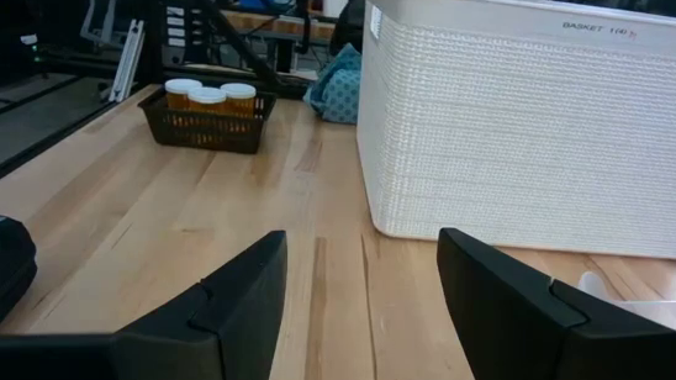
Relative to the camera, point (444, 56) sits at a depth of 11.4 inches.
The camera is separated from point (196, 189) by 16.7 inches.
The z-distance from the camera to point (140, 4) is 25.8 inches.
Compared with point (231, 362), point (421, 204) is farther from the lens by 12.0 inches.
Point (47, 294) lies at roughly 11.0 inches from the camera.
